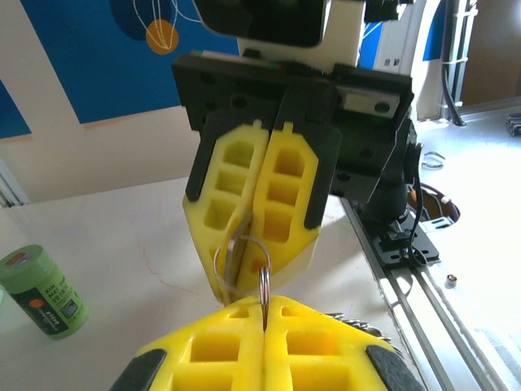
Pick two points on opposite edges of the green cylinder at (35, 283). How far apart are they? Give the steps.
Physical span ≈ 11.4 cm
Edge pixels: (11, 252), (72, 332)
Span in pixels = √((72 - 11)² + (332 - 252)²) = 101 px
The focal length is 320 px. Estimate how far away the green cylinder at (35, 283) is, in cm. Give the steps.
Distance from the camera = focal length · physical span / span in pixels = 320 · 11.4 / 101 = 36.1 cm
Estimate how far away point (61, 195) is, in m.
0.779
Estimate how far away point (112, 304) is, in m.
0.407
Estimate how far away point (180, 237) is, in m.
0.499
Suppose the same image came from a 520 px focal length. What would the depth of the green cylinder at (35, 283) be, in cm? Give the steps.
Distance from the camera = focal length · physical span / span in pixels = 520 · 11.4 / 101 = 58.7 cm
